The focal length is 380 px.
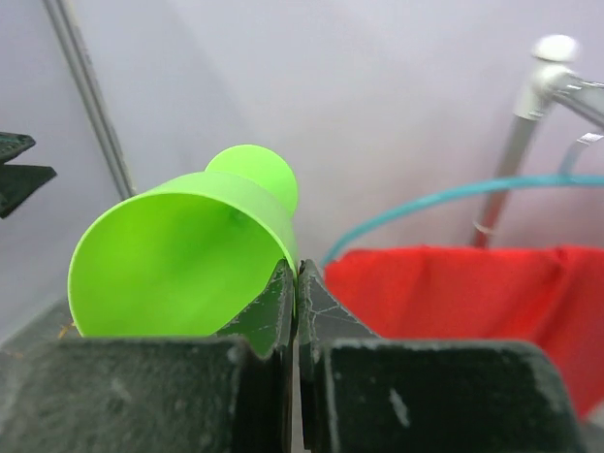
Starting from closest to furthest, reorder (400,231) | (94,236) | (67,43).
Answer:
(94,236) → (400,231) → (67,43)

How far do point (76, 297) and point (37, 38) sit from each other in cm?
79.0

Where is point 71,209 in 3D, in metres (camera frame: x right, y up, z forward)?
(-0.524, 0.040, 0.852)

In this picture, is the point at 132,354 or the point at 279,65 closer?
the point at 132,354

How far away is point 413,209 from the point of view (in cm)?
34.5

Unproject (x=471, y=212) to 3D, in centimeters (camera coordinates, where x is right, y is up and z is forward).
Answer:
(22.7, 1.8, 50.5)

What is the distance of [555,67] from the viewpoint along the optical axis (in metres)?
0.28

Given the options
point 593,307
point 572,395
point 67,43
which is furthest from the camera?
point 67,43

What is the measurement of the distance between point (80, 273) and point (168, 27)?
57.4 cm

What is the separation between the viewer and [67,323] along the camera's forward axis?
2.519 ft

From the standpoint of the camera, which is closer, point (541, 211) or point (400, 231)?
point (541, 211)

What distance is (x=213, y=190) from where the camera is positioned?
5.04 inches

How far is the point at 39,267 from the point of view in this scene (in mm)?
825

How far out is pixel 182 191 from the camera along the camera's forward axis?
121mm

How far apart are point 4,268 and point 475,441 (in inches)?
37.85

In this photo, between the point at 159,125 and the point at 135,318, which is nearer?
the point at 135,318

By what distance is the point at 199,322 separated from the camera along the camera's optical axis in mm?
175

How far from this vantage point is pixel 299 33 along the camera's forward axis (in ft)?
1.57

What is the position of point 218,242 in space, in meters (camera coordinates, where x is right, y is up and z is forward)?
(-0.045, -0.008, 0.202)

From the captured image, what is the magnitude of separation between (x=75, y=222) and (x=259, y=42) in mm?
636

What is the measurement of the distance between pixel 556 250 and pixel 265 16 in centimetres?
43.5

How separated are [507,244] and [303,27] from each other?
0.39 m

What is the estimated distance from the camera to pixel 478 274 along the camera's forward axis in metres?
0.37
